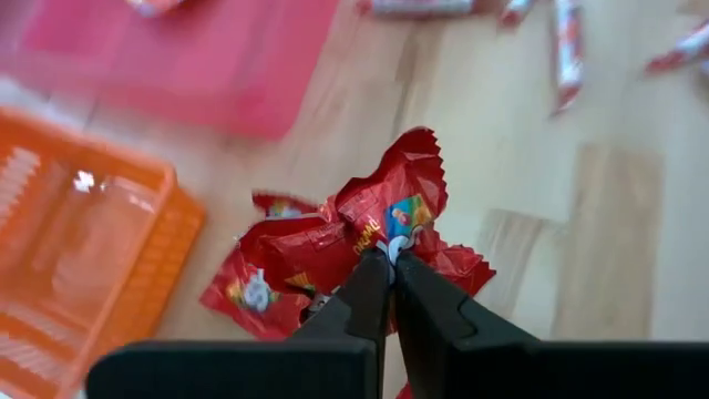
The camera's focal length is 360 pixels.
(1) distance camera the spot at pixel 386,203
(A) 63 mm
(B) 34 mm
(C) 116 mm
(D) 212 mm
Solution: C
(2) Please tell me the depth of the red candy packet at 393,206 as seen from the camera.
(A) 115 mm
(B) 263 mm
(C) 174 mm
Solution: A
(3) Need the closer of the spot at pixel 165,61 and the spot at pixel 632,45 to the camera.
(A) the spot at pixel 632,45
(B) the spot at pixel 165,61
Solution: A
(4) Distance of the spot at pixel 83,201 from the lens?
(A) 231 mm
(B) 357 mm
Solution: A
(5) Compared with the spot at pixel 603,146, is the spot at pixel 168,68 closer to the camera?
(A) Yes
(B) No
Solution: B
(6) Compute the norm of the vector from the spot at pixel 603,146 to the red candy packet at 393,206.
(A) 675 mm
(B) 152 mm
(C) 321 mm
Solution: B
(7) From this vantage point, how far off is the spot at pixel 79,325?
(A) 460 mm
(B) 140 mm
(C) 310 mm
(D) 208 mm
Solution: D
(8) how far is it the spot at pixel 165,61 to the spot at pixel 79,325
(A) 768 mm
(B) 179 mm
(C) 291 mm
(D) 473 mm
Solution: B
